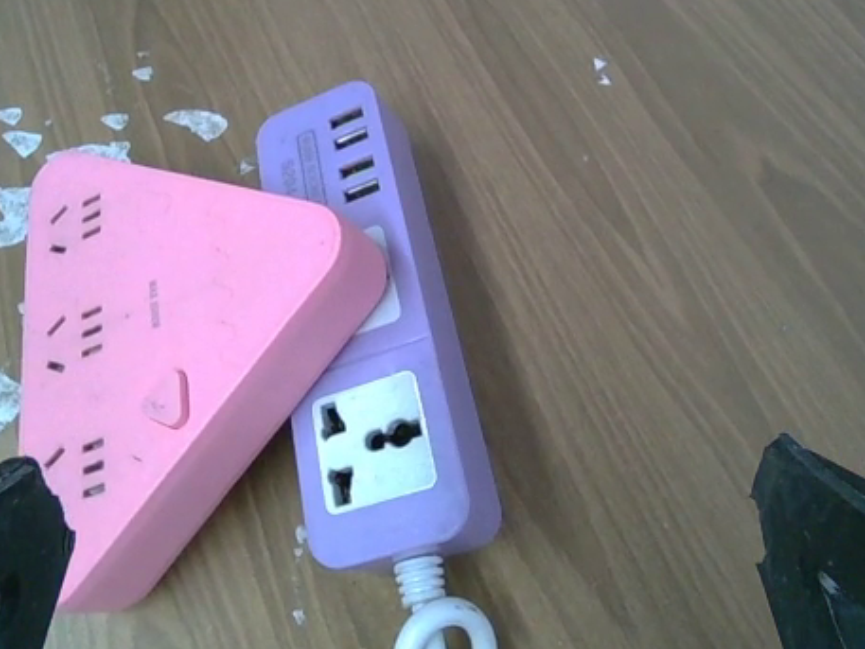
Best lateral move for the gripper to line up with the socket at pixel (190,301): left.
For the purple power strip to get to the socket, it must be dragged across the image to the left.
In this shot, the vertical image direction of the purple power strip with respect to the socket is down.
